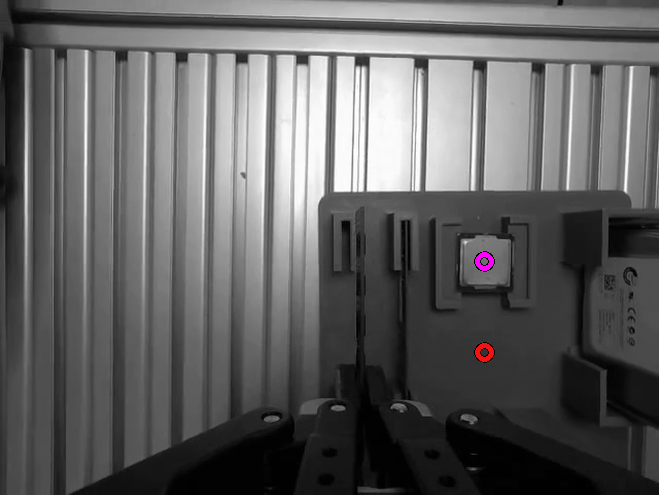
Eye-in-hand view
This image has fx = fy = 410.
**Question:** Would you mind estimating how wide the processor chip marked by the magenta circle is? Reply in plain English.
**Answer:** The real width of the processor chip marked by the magenta circle is roughly 0.035 m.

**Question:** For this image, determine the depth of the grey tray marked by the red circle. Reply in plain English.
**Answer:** In this image, the depth of the grey tray marked by the red circle is roughly 0.266 m.

